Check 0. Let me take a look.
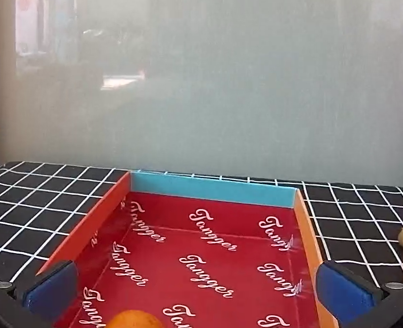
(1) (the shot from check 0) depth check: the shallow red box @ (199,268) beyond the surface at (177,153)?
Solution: No
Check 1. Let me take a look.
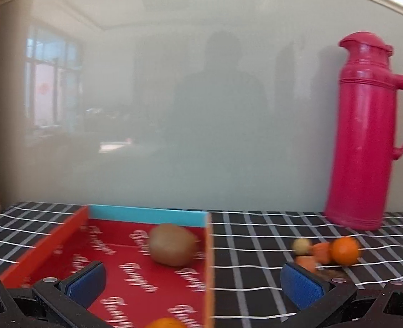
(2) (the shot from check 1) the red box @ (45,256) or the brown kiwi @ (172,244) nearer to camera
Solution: The red box
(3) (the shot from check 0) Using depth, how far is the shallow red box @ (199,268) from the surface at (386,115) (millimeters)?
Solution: ~397mm
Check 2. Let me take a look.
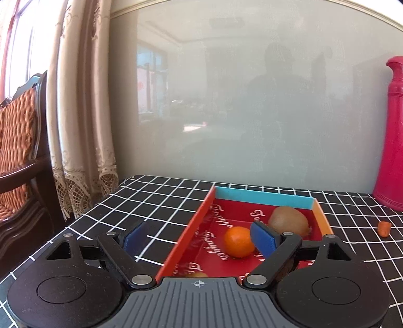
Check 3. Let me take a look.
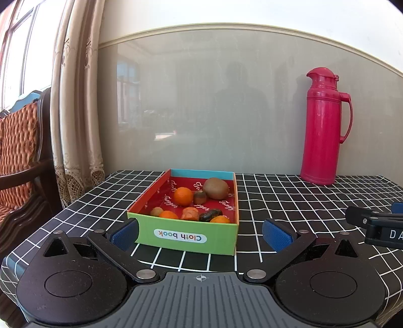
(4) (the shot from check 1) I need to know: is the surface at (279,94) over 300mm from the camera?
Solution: Yes
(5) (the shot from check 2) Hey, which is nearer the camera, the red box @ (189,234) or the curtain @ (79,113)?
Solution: The red box
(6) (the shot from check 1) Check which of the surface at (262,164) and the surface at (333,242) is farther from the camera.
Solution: The surface at (262,164)
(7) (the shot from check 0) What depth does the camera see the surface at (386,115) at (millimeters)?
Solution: ~515mm
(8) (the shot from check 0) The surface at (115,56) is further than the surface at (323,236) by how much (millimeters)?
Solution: ~161mm
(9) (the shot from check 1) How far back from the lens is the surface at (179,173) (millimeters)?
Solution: ~554mm
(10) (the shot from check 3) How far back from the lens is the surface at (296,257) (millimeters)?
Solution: ~68mm
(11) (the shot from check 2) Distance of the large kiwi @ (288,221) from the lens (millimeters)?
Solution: ~245mm
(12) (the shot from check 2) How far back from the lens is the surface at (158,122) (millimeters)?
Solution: ~542mm
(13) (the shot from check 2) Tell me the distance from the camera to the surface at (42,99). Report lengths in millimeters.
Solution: ~482mm
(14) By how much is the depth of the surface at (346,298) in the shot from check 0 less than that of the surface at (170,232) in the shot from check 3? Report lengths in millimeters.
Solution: 156mm
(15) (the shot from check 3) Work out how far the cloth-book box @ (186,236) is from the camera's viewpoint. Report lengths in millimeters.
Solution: ~263mm
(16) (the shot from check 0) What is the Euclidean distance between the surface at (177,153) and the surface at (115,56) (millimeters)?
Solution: ~181mm
